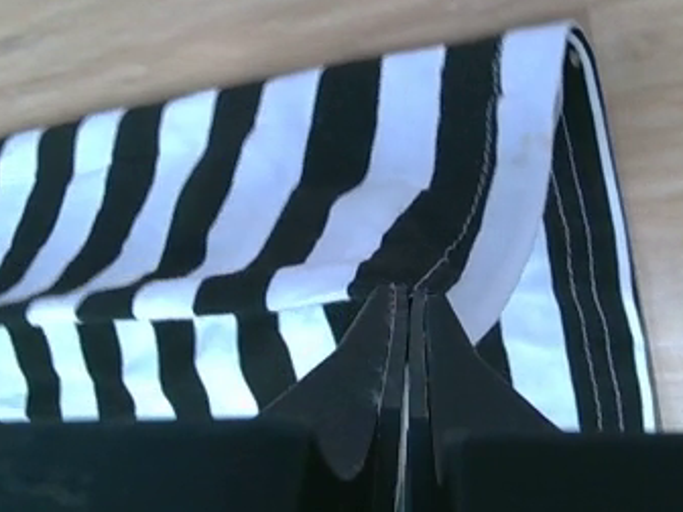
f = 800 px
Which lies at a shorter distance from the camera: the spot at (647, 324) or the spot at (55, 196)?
the spot at (647, 324)

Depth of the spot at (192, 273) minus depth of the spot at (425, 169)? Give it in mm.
around 43 millimeters

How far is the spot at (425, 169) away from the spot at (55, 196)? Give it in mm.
around 152 millimeters

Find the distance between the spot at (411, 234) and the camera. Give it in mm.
around 213 millimeters

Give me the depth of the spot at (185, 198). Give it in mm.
around 270 millimeters

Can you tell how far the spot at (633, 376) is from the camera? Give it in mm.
around 215 millimeters

